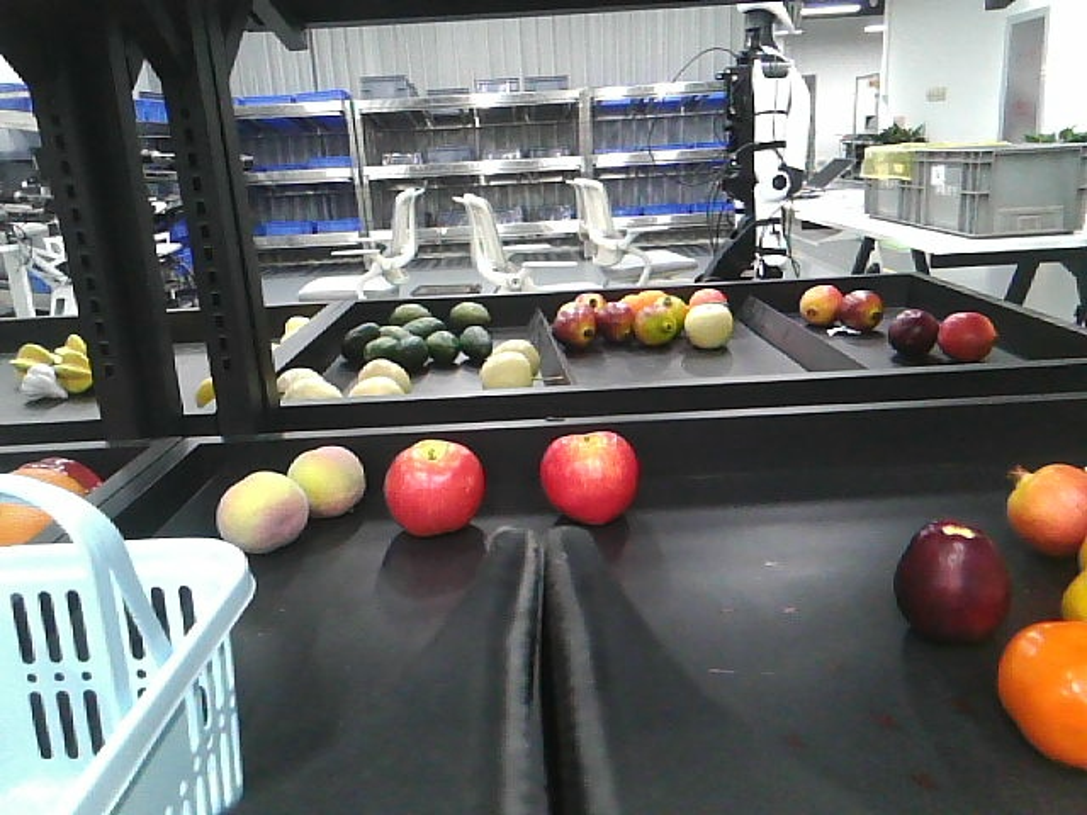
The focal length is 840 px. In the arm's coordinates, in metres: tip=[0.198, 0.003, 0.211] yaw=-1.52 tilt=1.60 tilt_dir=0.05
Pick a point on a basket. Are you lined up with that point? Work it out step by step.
Basket: at (99, 607)
Where the gripper would land, going straight down: below the picture
Error right in the picture ≈ -0.169 m
Error up in the picture ≈ 0.175 m
Picture right, in the arm's axes = (cos(yaw), sin(yaw)) = (cos(-1.52), sin(-1.52)) = (0.051, -0.999)
Picture up, in the arm's axes = (-sin(yaw), cos(yaw)) = (0.999, 0.051)
Move = error right × picture right + error up × picture up = -0.169 × (0.051, -0.999) + 0.175 × (0.999, 0.051) = (0.166, 0.178) m
Goal = tip + move = (0.198, 0.003) + (0.166, 0.178) = (0.364, 0.181) m
Distance to move = √(0.166² + 0.178²) = 0.243 m
Lined up (within 0.02 m)? 0.243 ≥ 0.02, so no
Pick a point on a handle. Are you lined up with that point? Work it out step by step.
Handle: at (77, 517)
Where the gripper would land, going straight down: below the picture
Error right in the picture ≈ -0.181 m
Error up in the picture ≈ 0.194 m
Picture right, in the arm's axes = (cos(yaw), sin(yaw)) = (cos(-1.52), sin(-1.52)) = (0.051, -0.999)
Picture up, in the arm's axes = (-sin(yaw), cos(yaw)) = (0.999, 0.051)
Move = error right × picture right + error up × picture up = -0.181 × (0.051, -0.999) + 0.194 × (0.999, 0.051) = (0.185, 0.191) m
Goal = tip + move = (0.198, 0.003) + (0.185, 0.191) = (0.383, 0.194) m
Distance to move = √(0.185² + 0.191²) = 0.266 m
Lined up (within 0.02 m)? 0.266 ≥ 0.02, so no
